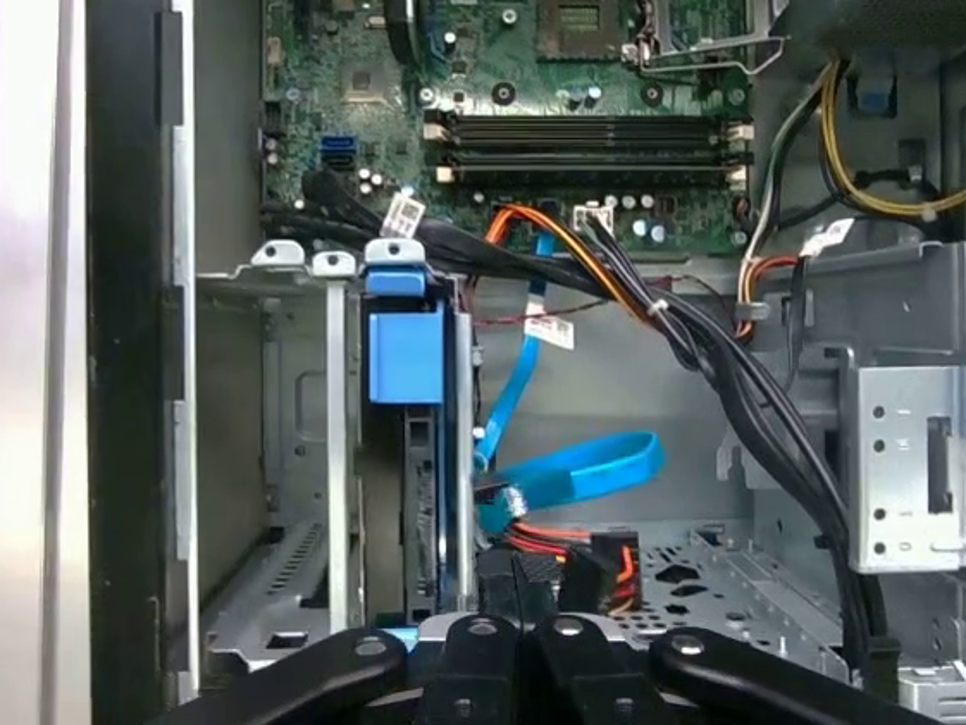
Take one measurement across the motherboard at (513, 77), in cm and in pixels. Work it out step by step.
True size ≈ 24.4 cm
Endpoints: (266, 74), (751, 80)
Size in the image = sqrt((751 - 266)^2 + (80 - 74)^2) = 485 px
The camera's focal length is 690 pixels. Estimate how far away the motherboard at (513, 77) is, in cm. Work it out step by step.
Distance from the camera = focal length * true size / size in the image = 690 * 24.4 / 485 = 34.7 cm
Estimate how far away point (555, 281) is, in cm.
29.0
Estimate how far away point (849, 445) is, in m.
0.204
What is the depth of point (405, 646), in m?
0.107
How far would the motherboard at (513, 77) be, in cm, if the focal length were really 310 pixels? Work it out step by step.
Distance from the camera = focal length * true size / size in the image = 310 * 24.4 / 485 = 15.6 cm
